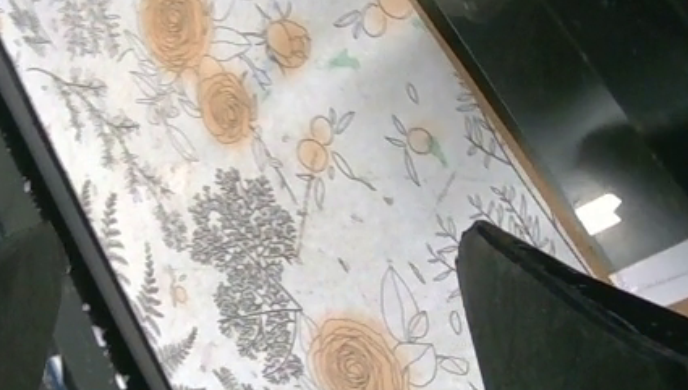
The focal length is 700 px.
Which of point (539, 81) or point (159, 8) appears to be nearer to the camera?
point (539, 81)

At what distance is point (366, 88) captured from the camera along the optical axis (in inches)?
8.72

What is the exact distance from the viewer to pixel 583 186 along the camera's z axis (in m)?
0.189

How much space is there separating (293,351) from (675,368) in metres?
0.203

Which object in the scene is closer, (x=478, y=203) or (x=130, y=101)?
(x=478, y=203)

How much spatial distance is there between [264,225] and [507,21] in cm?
11.9

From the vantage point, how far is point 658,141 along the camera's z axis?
6.80 inches

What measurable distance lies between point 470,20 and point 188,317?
18.0 cm

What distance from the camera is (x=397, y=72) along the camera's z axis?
214 mm

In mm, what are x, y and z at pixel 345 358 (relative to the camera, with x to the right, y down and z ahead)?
(0, 58, 254)

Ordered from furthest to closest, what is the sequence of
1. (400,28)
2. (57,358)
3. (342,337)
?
(57,358) → (342,337) → (400,28)

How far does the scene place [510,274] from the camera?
4.77 inches

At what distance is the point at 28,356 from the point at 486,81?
0.446 feet

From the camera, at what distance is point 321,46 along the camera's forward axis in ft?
0.745

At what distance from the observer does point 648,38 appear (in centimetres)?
16.6

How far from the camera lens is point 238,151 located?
26.0 cm

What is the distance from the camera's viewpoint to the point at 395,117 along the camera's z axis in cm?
21.8

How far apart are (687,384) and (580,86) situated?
0.393 feet

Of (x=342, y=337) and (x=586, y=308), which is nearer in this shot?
(x=586, y=308)

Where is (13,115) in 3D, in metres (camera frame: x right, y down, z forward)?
(-0.177, -0.042, 0.356)

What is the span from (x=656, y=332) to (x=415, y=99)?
5.17 inches

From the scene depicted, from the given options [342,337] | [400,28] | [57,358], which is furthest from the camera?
[57,358]

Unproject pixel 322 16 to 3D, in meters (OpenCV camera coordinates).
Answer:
(-0.007, -0.057, 0.224)
